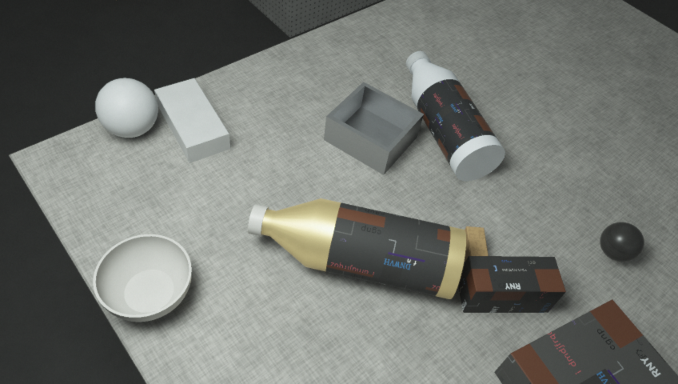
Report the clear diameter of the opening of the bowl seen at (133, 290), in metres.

Approx. 0.082m.

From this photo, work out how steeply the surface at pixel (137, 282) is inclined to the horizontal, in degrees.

Approx. 0°.

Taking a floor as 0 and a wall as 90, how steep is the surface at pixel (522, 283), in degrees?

Approx. 0°.

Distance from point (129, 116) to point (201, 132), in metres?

Approx. 0.078m.

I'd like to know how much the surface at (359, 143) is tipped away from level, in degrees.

Approx. 90°.

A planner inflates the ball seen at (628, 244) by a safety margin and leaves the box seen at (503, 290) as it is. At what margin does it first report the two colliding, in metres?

Approx. 0.080m.

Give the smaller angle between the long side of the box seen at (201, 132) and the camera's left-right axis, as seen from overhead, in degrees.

Approx. 59°.

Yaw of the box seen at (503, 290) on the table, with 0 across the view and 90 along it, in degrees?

Approx. 3°.

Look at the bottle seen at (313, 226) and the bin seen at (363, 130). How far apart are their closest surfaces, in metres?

Approx. 0.087m.

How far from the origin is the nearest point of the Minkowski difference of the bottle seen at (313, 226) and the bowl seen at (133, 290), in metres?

Approx. 0.061m.

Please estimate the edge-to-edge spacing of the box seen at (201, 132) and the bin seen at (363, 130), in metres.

Approx. 0.112m.

